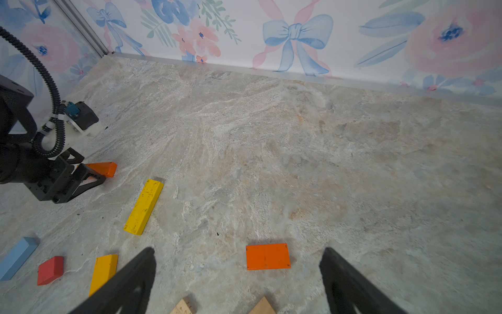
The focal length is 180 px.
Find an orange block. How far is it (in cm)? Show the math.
Pixel: (269, 256)
Endpoints: (246, 258), (289, 255)
Size in pixels = sqrt((289 - 246)^2 + (258 - 255)^2) = 43 px
True size: about 6.0 cm
Distance from the camera = focal length * true size / size in pixels = 180 * 6.0 / 43 = 25.1 cm
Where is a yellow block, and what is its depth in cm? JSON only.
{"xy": [147, 200], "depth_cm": 32.0}
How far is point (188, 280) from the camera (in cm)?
26.5
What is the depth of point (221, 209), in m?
0.306
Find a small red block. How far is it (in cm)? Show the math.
Pixel: (51, 268)
Endpoints: (45, 261), (55, 279)
Size in pixels = sqrt((55 - 45)^2 + (279 - 261)^2) = 21 px
True size: about 3.3 cm
Distance from the camera = focal length * true size / size in pixels = 180 * 3.3 / 21 = 28.3 cm
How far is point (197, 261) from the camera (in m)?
0.276
